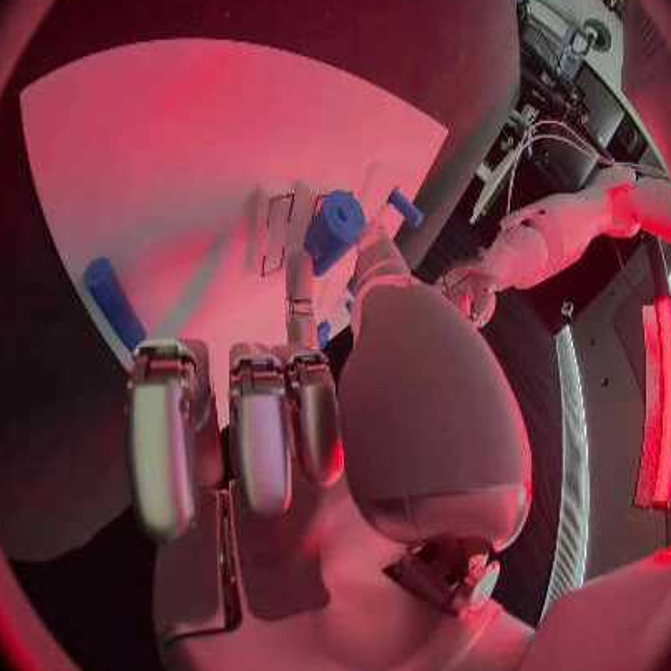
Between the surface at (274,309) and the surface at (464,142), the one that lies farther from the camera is the surface at (464,142).
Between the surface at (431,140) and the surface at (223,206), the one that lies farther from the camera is the surface at (431,140).
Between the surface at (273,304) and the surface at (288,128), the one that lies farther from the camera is the surface at (273,304).
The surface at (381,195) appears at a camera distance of 9.0 inches.
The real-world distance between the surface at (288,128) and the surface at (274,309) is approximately 5.8 inches.
